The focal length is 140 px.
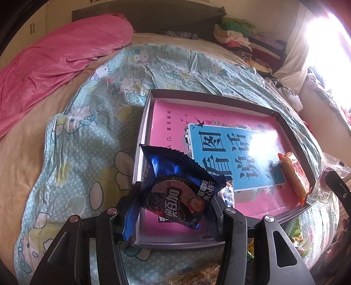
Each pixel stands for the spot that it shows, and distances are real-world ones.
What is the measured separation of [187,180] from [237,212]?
0.128 ft

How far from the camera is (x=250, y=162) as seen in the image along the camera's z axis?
183 mm

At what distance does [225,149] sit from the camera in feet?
0.631

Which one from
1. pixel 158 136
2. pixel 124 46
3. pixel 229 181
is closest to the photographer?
pixel 229 181

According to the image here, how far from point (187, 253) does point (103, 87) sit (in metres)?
0.343

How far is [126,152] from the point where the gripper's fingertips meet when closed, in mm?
74

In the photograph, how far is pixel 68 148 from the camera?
0.150 metres

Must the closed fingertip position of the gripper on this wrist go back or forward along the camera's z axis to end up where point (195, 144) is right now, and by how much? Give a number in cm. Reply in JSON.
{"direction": "forward", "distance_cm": 6.1}

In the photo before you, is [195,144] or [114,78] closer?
[195,144]

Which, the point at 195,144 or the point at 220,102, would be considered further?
the point at 220,102

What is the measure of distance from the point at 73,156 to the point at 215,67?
495 millimetres

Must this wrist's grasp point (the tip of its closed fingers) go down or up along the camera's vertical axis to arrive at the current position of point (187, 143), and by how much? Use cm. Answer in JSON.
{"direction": "up", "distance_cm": 4.5}

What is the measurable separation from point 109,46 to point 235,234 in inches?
29.73

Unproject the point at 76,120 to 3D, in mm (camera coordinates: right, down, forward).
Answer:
(-145, -44, 162)

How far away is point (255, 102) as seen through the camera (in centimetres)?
33.2

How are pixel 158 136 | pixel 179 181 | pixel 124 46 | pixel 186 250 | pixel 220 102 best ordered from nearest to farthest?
pixel 179 181 < pixel 186 250 < pixel 158 136 < pixel 220 102 < pixel 124 46

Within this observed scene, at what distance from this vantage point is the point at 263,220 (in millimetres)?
60

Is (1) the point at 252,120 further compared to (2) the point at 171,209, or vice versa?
(1) the point at 252,120

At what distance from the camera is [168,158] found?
0.276 feet

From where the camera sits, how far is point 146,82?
0.280 meters

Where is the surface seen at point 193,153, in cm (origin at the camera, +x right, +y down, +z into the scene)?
(2.8, 0.5, 18.2)

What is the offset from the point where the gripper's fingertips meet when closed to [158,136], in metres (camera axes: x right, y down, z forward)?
(-0.019, -0.054, 0.059)

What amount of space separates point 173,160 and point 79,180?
136 mm

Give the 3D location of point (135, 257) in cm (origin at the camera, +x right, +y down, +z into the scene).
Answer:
(-3.4, 10.0, 9.3)

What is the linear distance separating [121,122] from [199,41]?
1.435 metres

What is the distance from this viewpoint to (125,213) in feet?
0.242

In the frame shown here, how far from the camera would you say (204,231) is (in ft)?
0.382
